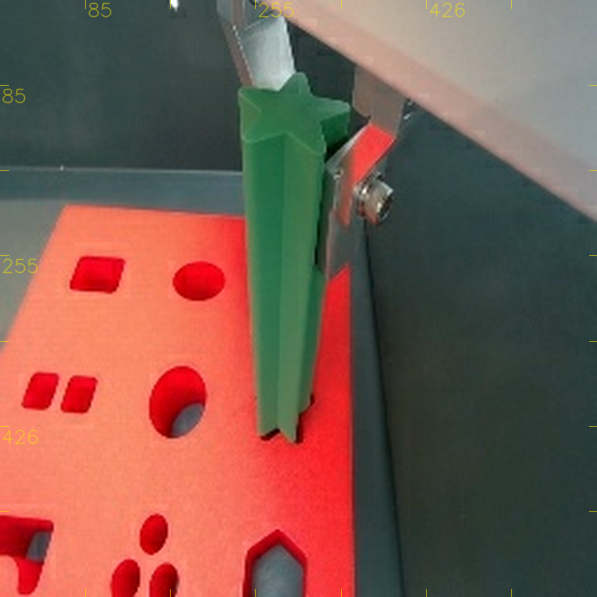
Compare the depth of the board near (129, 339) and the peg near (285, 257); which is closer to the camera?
peg
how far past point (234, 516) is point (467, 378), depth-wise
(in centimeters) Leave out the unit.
3.1
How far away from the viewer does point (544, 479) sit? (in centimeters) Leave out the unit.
18.5
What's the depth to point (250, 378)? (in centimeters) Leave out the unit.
23.2
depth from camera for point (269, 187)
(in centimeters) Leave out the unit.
12.6
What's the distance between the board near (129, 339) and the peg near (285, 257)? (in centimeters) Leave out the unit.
14.8
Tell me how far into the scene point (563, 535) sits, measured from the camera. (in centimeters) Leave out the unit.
17.3
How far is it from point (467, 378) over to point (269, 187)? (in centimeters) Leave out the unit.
17.2
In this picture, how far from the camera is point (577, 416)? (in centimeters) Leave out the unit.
18.2
